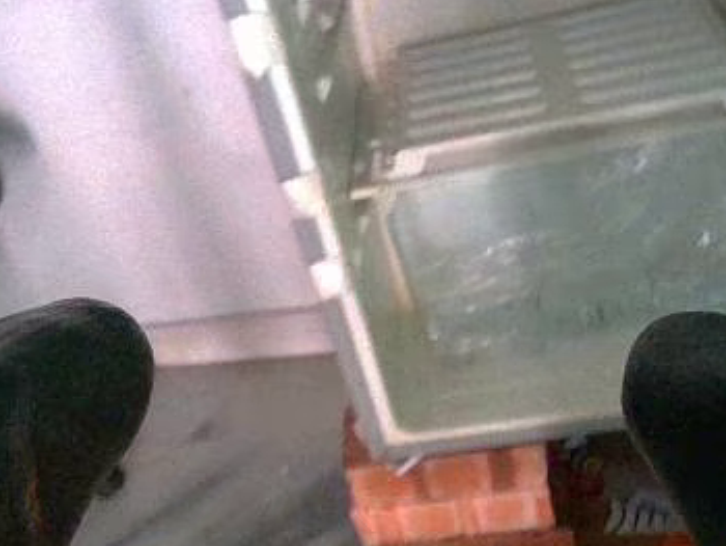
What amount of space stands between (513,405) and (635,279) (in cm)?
16.8

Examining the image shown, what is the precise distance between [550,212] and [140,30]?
22.79 inches

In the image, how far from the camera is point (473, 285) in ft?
2.76

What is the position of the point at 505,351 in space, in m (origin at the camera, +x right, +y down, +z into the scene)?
(0.143, 0.080, 0.870)

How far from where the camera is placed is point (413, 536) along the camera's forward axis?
0.92m

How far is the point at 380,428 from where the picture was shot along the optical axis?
2.657 feet

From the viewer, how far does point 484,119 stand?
2.481ft

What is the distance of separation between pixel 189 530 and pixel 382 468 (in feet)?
1.17

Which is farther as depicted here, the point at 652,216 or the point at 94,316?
the point at 652,216

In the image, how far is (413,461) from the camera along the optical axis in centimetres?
85.2

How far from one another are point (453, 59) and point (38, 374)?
846mm

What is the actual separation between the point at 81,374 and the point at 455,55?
0.85m

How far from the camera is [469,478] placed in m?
0.87

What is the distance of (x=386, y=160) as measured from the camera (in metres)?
0.75

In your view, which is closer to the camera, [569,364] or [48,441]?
[48,441]

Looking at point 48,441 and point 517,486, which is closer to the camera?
point 48,441

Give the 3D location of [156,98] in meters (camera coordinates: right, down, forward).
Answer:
(-0.271, -0.228, 1.109)

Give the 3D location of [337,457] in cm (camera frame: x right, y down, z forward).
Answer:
(-3.5, 24.5, 112.4)

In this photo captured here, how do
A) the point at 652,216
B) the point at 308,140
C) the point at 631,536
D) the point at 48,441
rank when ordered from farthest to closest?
the point at 631,536
the point at 652,216
the point at 308,140
the point at 48,441

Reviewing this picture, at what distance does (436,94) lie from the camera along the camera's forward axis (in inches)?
32.56

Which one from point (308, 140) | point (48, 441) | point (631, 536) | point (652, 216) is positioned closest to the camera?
point (48, 441)

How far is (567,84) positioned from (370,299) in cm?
26.1

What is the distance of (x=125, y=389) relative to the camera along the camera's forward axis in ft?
0.32
